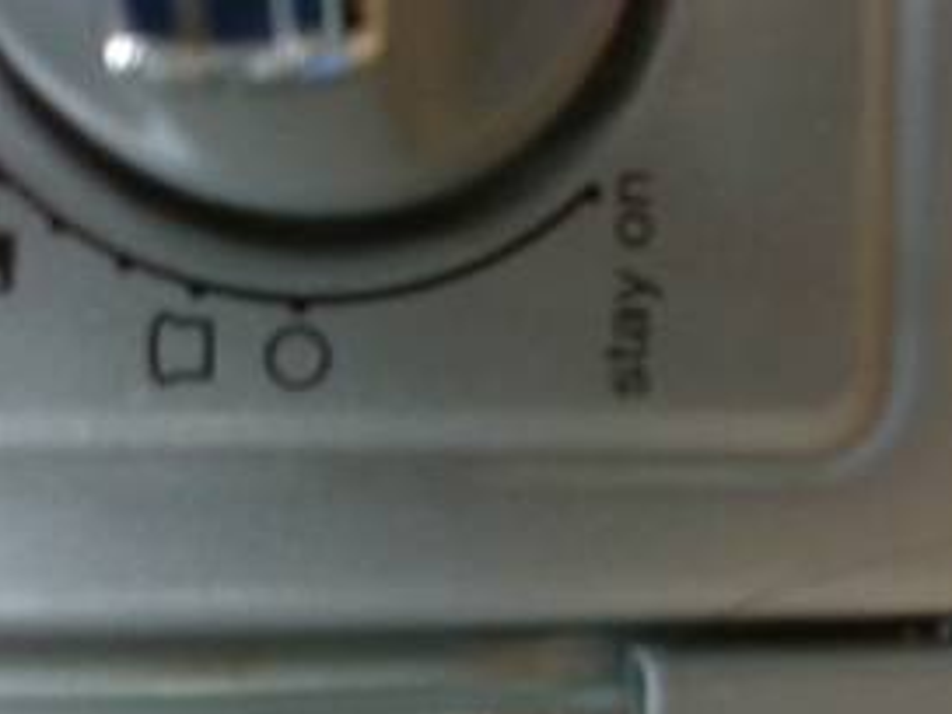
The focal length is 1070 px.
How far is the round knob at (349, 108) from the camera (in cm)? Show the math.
Physical size: about 2.6 cm
Edges: (50, 108), (565, 108)
Apparent size = 565 - 50 = 515 px
Depth = focal length * physical size / apparent size = 1070 * 2.6 / 515 = 5.4 cm
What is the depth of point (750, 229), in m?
0.06
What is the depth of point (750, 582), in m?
0.06
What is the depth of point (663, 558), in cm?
6.0
